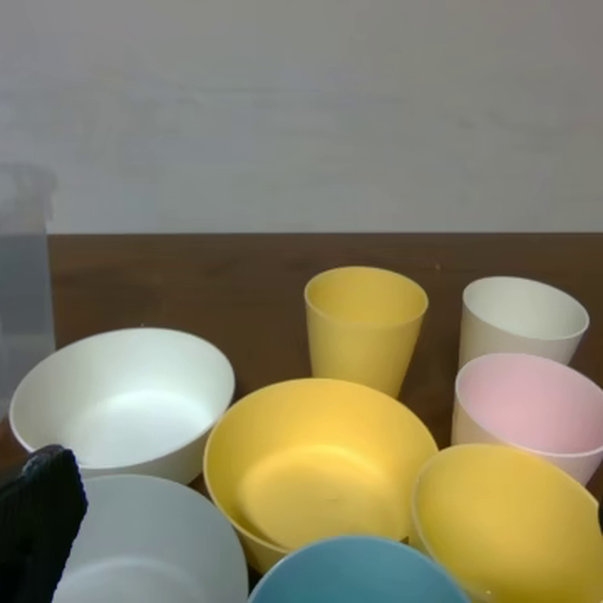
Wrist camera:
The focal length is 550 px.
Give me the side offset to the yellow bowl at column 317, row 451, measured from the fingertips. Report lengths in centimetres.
1.1 cm left
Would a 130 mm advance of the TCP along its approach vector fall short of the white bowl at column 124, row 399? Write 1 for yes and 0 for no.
1
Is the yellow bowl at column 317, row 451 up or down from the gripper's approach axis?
Down
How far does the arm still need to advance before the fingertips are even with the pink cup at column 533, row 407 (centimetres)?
18.2 cm
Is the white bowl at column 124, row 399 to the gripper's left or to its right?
Left
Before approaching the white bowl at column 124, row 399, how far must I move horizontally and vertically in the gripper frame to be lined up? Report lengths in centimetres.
13.8 cm left and 13.6 cm down
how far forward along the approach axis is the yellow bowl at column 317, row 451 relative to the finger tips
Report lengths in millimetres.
192 mm
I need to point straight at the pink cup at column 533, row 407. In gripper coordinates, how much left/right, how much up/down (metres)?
0.112 m right and 0.112 m down
